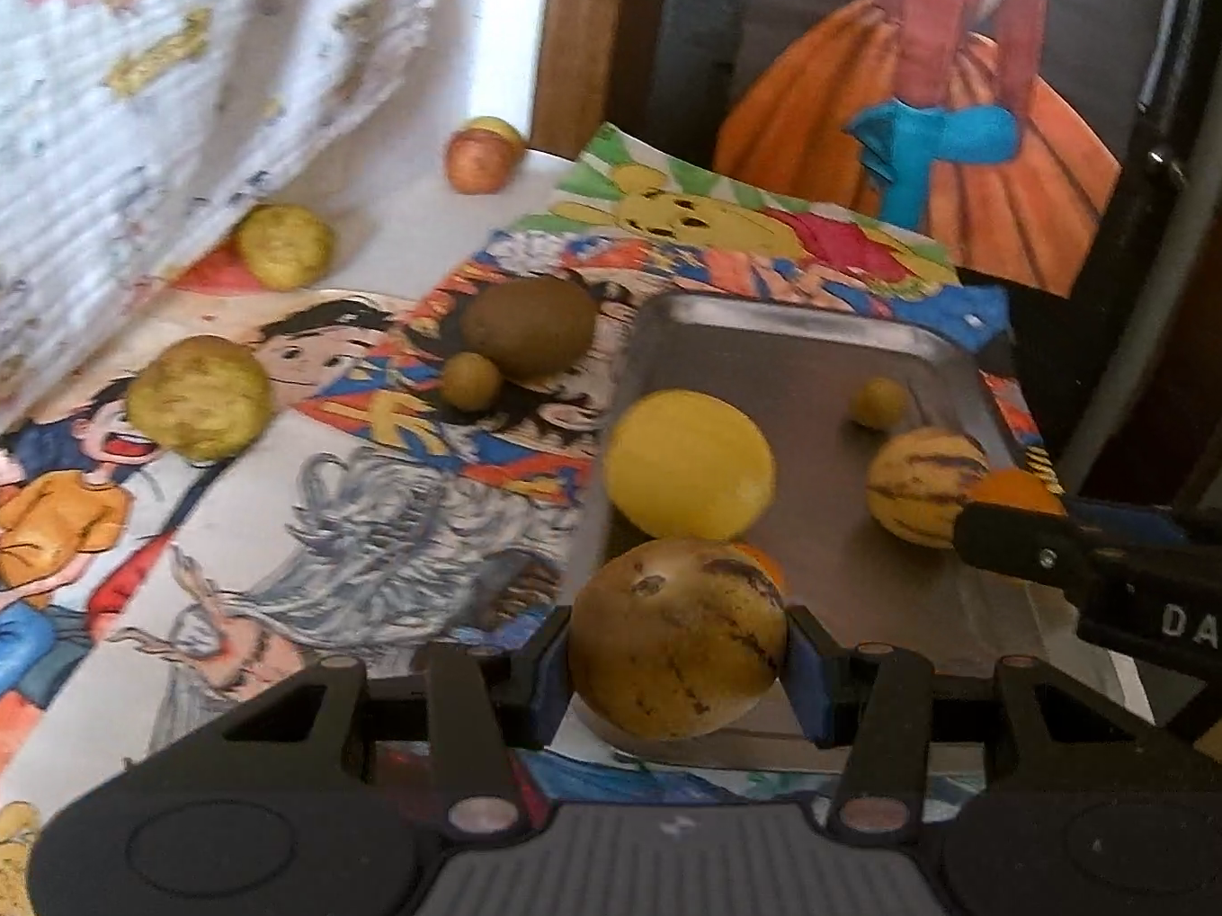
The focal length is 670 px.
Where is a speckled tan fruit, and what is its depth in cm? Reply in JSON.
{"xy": [925, 474], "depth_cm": 24.2}
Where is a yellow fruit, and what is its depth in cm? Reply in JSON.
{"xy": [685, 462], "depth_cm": 22.5}
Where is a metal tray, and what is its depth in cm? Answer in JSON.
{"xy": [786, 365], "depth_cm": 37.2}
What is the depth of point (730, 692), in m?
0.127
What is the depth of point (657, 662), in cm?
12.5
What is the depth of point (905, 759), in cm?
6.9
